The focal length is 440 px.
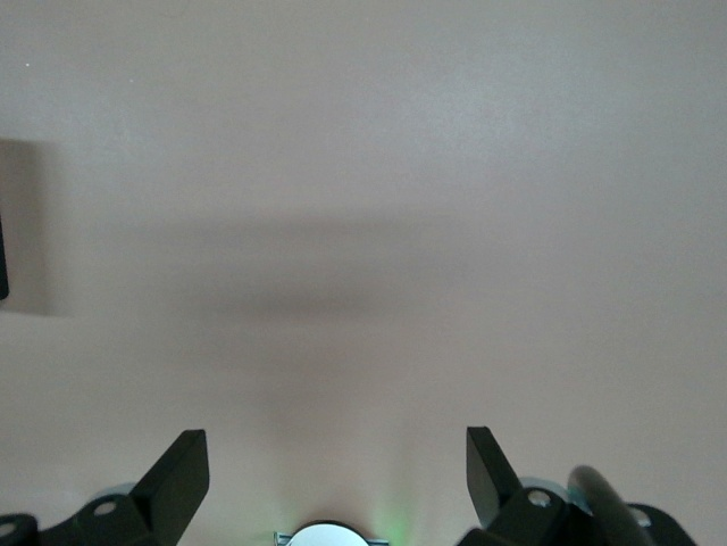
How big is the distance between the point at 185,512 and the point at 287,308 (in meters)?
0.494

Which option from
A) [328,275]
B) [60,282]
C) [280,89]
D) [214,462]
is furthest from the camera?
[214,462]

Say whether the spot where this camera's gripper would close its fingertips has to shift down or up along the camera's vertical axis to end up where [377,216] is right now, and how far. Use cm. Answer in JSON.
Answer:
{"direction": "up", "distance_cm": 13.6}

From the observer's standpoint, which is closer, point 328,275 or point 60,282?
point 328,275

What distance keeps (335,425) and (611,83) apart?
22.94 inches

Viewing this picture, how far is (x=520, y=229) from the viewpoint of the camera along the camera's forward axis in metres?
0.564

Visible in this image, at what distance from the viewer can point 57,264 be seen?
2.086 feet

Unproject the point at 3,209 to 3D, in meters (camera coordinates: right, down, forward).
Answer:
(-0.517, -0.092, 0.621)

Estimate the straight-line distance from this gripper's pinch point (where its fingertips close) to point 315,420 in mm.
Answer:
528

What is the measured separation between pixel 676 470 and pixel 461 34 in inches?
26.30

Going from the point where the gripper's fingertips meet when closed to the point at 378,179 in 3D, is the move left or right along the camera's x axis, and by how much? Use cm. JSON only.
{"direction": "right", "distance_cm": 2.7}

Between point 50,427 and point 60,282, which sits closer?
point 60,282

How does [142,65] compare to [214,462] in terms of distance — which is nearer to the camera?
[142,65]

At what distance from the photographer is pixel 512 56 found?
51.5 centimetres

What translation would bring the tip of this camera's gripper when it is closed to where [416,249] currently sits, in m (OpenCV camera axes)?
(0.077, -0.093, 0.420)

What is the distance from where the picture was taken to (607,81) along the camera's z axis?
513 mm

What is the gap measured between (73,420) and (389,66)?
0.720 meters

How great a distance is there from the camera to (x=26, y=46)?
0.561m

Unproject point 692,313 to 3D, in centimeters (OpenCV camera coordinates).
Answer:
(42.8, 5.1, 57.1)

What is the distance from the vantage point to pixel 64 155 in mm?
593

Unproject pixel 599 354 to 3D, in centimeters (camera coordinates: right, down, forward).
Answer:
(31.8, 10.9, 59.6)

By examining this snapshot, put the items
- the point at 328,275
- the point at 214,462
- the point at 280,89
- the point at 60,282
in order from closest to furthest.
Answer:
the point at 280,89
the point at 328,275
the point at 60,282
the point at 214,462

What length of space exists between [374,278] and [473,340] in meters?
0.162

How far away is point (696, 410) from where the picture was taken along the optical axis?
604 millimetres

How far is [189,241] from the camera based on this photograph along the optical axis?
1.997 feet

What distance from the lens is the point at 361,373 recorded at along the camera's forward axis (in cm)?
63.6

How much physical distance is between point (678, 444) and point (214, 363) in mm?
681
